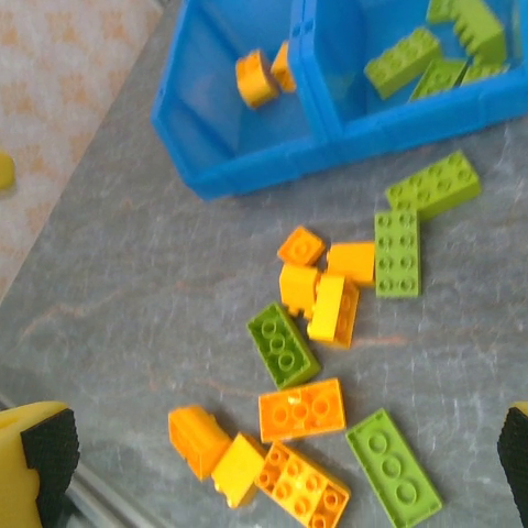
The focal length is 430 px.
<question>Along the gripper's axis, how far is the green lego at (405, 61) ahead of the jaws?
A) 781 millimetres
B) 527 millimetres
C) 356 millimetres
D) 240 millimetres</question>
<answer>C)</answer>
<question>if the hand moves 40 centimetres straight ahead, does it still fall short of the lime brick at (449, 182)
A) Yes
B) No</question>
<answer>B)</answer>
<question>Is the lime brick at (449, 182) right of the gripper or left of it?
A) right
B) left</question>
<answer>A)</answer>
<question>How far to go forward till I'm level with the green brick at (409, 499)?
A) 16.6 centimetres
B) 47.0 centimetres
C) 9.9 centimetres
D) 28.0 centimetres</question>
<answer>C)</answer>
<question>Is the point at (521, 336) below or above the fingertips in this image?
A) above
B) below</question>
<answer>A)</answer>
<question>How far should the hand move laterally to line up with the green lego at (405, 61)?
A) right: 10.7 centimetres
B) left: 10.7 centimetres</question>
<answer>A)</answer>
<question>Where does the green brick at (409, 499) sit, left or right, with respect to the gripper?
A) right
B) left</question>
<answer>A)</answer>
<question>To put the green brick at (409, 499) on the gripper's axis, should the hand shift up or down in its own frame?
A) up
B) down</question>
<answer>B)</answer>
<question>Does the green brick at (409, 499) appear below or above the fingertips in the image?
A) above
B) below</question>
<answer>B)</answer>
